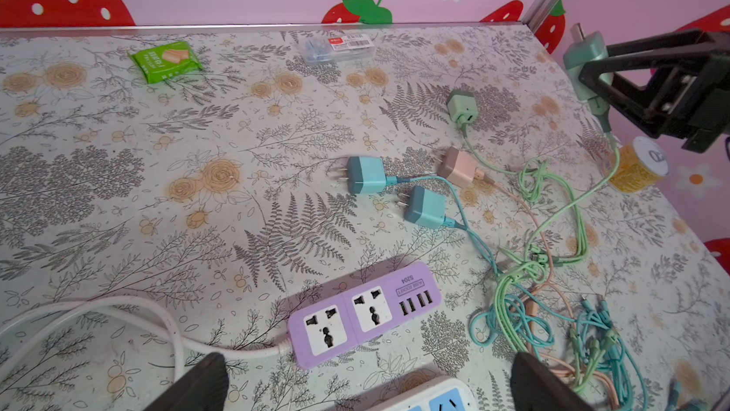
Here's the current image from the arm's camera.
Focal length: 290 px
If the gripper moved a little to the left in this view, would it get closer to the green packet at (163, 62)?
yes
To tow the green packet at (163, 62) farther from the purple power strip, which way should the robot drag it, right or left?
left
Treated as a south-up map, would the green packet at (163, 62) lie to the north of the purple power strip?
no
